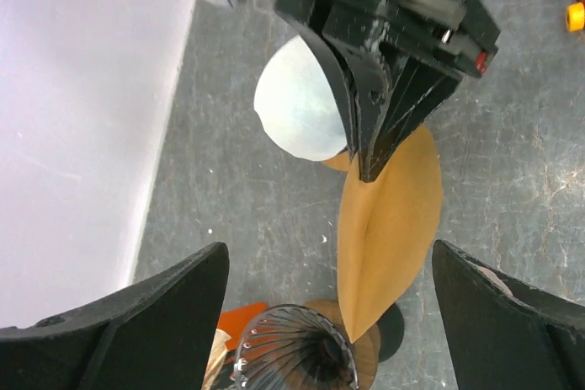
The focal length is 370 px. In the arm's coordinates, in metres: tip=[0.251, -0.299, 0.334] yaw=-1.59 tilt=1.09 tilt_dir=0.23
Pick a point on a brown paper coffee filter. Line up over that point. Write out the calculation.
Brown paper coffee filter: pixel (390, 206)
Going straight down, the gripper lands at: (385, 251)
Error right in the image ≈ 0.003 m
Error up in the image ≈ 0.028 m
Image right, in the arm's axes = (cos(yaw), sin(yaw)) = (cos(-1.59), sin(-1.59)) = (-0.019, -1.000)
Image up, in the arm's axes = (-sin(yaw), cos(yaw)) = (1.000, -0.019)
Move = error right · image right + error up · image up = 0.003 · (-0.019, -1.000) + 0.028 · (1.000, -0.019) = (0.028, -0.004) m
Goal = tip + move = (0.251, -0.299) + (0.028, -0.004) = (0.279, -0.303) m
Length of the move = √(0.028² + (-0.004)²) = 0.028 m
Lined up already (within 0.02 m)? 0.028 ≥ 0.02, so no
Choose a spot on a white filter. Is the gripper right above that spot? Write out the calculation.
White filter: pixel (294, 101)
Going straight down, the gripper lands at: (385, 251)
Error right in the image ≈ -0.075 m
Error up in the image ≈ 0.118 m
Image right, in the arm's axes = (cos(yaw), sin(yaw)) = (cos(-1.59), sin(-1.59)) = (-0.019, -1.000)
Image up, in the arm's axes = (-sin(yaw), cos(yaw)) = (1.000, -0.019)
Move = error right · image right + error up · image up = -0.075 · (-0.019, -1.000) + 0.118 · (1.000, -0.019) = (0.119, 0.073) m
Goal = tip + move = (0.251, -0.299) + (0.119, 0.073) = (0.370, -0.226) m
Length of the move = √(0.119² + 0.073²) = 0.140 m
Lined up (within 0.02 m)? 0.140 ≥ 0.02, so no
